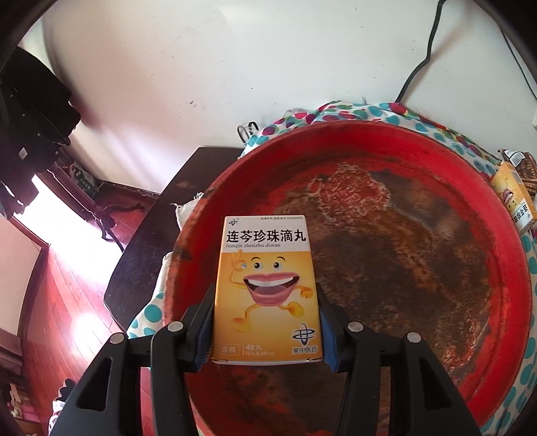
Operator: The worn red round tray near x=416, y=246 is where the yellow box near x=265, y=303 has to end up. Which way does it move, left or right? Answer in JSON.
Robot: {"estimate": "right"}
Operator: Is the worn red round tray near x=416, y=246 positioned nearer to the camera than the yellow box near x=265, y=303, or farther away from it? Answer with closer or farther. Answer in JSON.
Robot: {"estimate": "farther"}
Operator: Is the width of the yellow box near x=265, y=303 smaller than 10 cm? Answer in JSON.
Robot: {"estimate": true}
